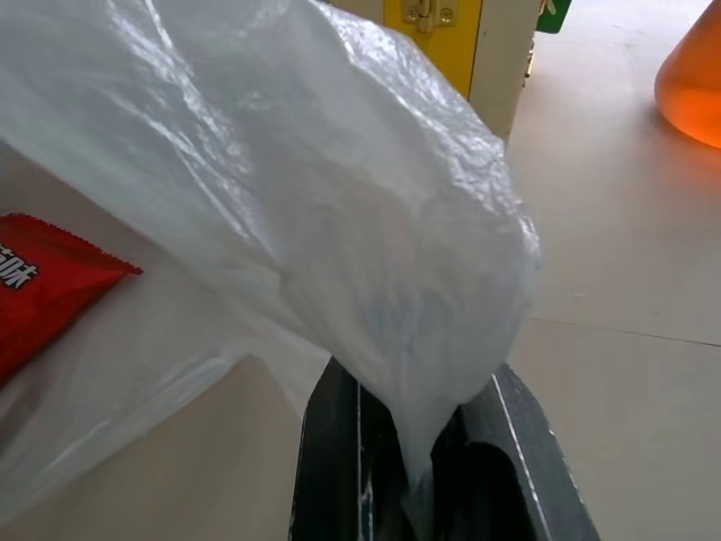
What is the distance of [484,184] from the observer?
7.7 cm

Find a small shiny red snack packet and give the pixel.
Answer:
[39,295]

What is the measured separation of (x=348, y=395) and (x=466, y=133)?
1.98 inches

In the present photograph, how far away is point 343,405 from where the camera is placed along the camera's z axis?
0.062 meters

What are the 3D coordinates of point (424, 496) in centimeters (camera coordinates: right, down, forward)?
(1.0, 3.2, 6.2)

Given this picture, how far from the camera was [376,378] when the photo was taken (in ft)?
0.211

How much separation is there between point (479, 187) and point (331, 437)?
4.8 centimetres

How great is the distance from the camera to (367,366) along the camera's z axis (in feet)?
0.214

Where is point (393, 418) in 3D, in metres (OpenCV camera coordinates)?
(0.005, 0.021, 0.062)

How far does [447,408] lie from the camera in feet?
0.208

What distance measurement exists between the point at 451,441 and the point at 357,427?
14mm

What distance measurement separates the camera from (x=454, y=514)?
0.061 meters

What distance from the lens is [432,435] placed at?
2.48 inches

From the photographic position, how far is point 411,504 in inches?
2.43
